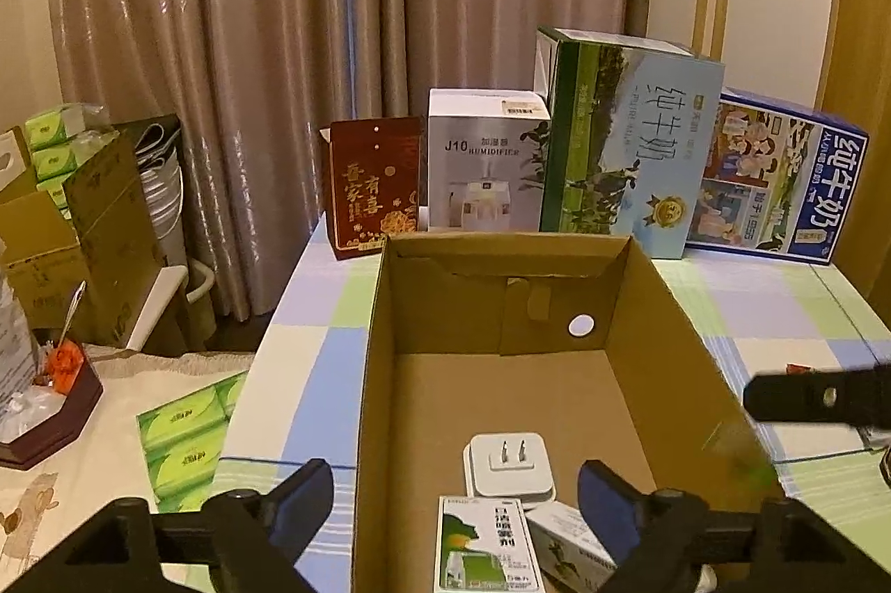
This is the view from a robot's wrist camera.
[request] Tapping the blue milk carton at (777,179) on its right edge sends it which way, toward the centre or away from the centre of the image?
[A] toward the centre
[B] away from the centre
[reply] [A] toward the centre
[request] If you faced the camera, which of your ears, left or right, would be nearer to the blue milk carton at (777,179)?
[A] left
[B] right
[reply] [A] left
